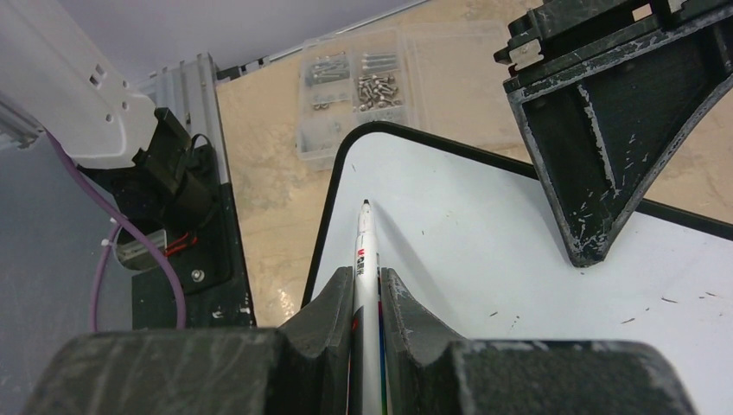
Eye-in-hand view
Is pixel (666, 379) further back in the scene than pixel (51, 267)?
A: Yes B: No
B
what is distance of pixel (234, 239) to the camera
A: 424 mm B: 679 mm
A
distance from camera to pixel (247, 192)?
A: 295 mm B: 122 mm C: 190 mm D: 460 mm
D
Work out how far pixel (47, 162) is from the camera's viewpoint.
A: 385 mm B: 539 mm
B
